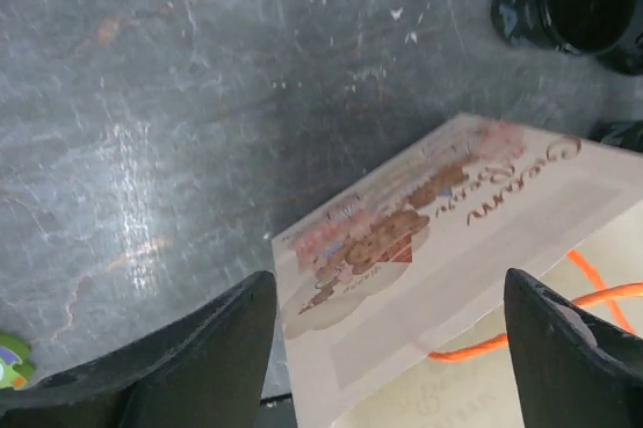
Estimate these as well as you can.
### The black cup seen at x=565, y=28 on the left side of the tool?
nope

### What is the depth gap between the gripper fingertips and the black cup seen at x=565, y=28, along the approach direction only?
approx. 0.31 m

